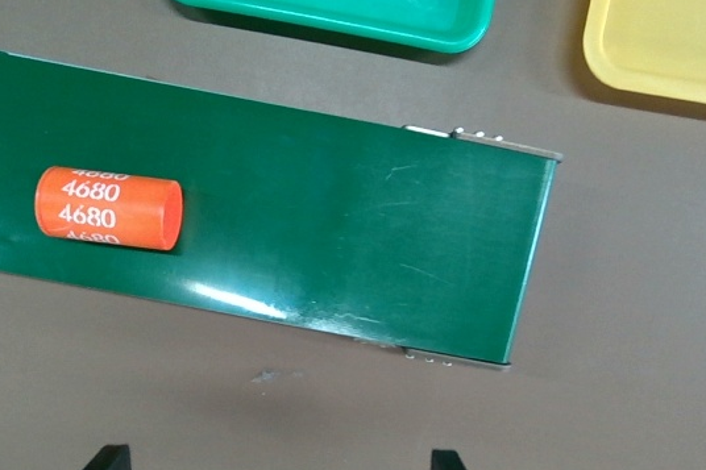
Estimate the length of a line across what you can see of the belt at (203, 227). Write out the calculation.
Physical span: about 14.7 cm
Edges: (189, 306), (227, 96)
Span in the image = sqrt((227 - 189)^2 + (306 - 96)^2) = 213 px
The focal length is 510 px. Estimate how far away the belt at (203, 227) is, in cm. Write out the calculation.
Depth = focal length * physical span / span in the image = 510 * 14.7 / 213 = 35.2 cm
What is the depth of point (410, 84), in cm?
40.9
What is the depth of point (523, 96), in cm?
41.1
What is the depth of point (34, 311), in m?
0.436
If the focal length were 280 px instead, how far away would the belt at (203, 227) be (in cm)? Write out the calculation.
Depth = focal length * physical span / span in the image = 280 * 14.7 / 213 = 19.3 cm
